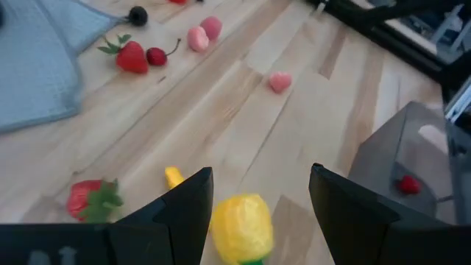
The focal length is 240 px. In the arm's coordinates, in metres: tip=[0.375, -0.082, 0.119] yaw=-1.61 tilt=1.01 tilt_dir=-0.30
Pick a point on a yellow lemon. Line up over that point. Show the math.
Yellow lemon: at (241, 227)
Spot straight below the gripper: (195, 233)
Gap right in the image: about 0.023 m
Gap up in the image: about -0.003 m
Image right, in the arm's axes = (cos(yaw), sin(yaw)) = (cos(-1.61), sin(-1.61)) = (-0.039, -0.999)
Image up, in the arm's axes = (-sin(yaw), cos(yaw)) = (0.999, -0.039)
Move = gap right * image right + gap up * image up = 0.023 * (-0.039, -0.999) + (-0.003) * (0.999, -0.039) = (-0.004, -0.023) m
New position = tip + move = (0.375, -0.082) + (-0.004, -0.023) = (0.371, -0.105) m
Length of the move = sqrt((-0.004)^2 + (-0.023)^2) = 0.023 m
Lined up before the move (within 0.02 m)? 0.023 >= 0.02, so no
